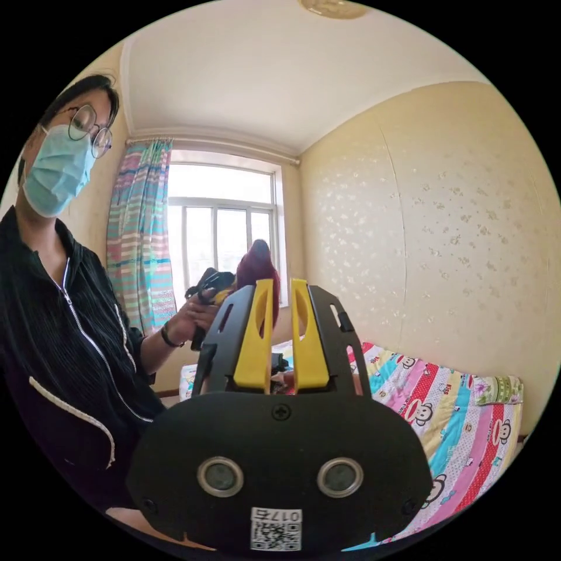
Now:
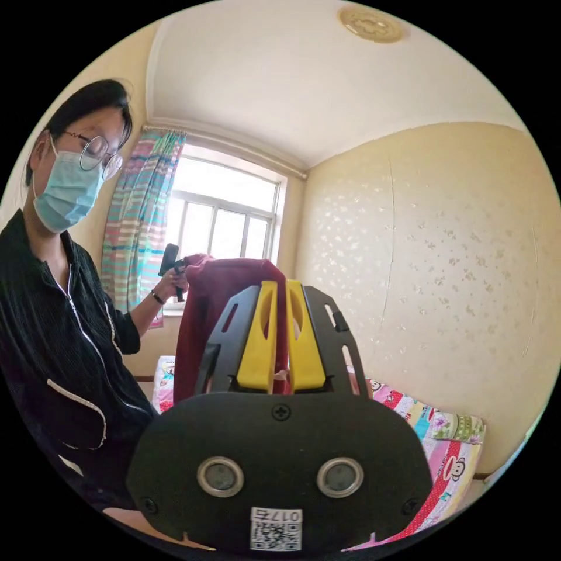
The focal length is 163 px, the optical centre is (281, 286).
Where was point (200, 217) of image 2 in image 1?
[200, 219]
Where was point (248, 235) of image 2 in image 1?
[252, 229]
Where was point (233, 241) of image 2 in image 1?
[238, 238]
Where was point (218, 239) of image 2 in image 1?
[223, 238]
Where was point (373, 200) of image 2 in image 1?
[372, 171]
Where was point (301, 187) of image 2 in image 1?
[296, 173]
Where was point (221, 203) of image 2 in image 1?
[219, 202]
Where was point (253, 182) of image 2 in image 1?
[248, 176]
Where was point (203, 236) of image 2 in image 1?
[206, 238]
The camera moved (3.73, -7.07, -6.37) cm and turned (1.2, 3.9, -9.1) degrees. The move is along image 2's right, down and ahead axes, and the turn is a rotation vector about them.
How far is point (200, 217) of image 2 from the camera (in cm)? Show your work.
In image 1: (200, 219)
Lens distortion: too large to triangulate
Estimated depth ≈ 173.7 cm
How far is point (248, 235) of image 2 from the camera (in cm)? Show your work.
In image 1: (252, 229)
Lens distortion: small
With the camera's turn undone = (252, 229) rotated by (-1.2, -3.9, 9.1) degrees = (250, 227)
Shift in y = 227 - 235 = -8 px, too small to triangulate
Estimated depth ≈ 210.5 cm
